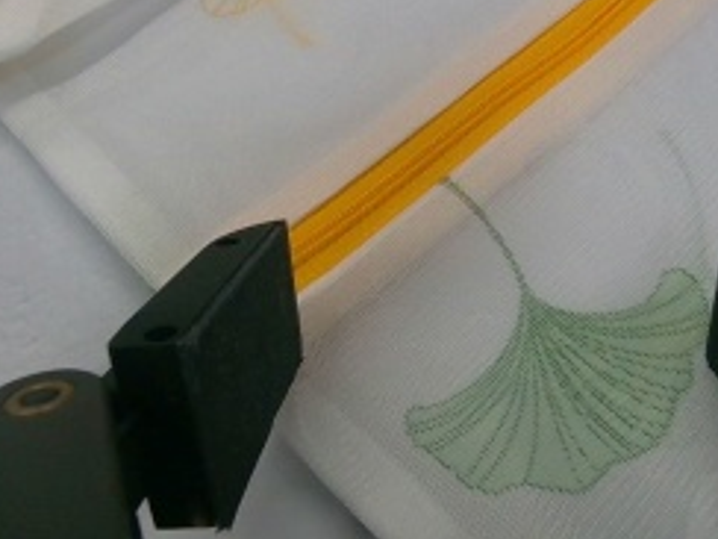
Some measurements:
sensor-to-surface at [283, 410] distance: 11.4 centimeters
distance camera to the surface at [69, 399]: 7.3 centimeters
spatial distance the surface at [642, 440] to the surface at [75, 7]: 16.2 centimeters
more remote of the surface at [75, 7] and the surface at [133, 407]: The surface at [75, 7]
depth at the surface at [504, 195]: 12.3 centimeters
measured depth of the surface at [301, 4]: 15.4 centimeters
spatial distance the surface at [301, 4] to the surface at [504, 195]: 7.0 centimeters
